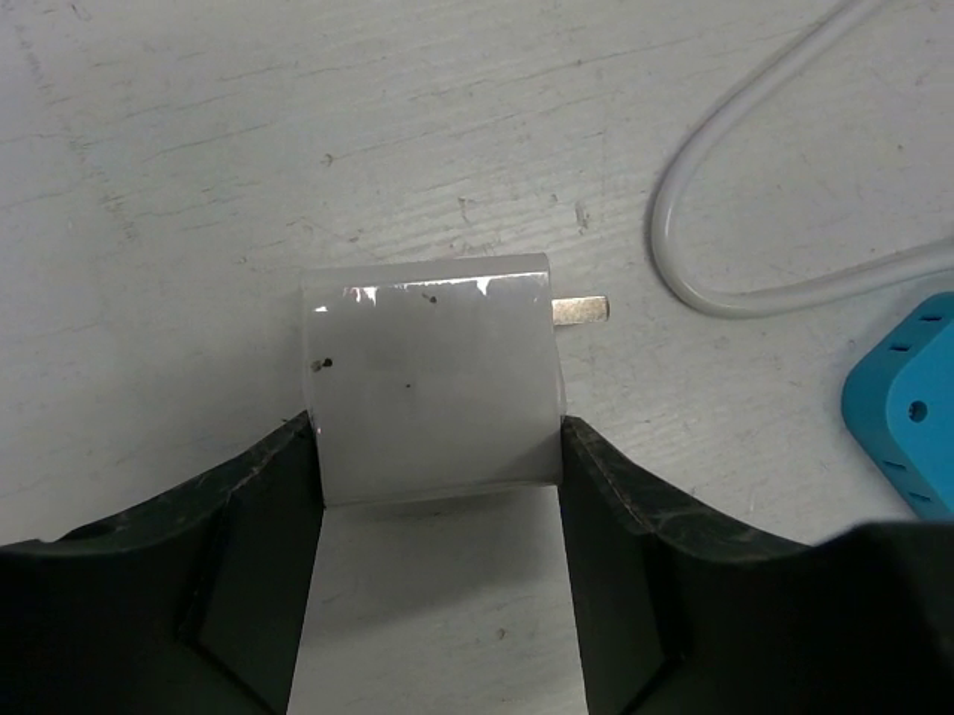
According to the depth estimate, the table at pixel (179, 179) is 149 mm from the camera.
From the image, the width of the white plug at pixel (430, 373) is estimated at 57 mm.
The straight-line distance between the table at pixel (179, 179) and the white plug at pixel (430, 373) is 84 mm.
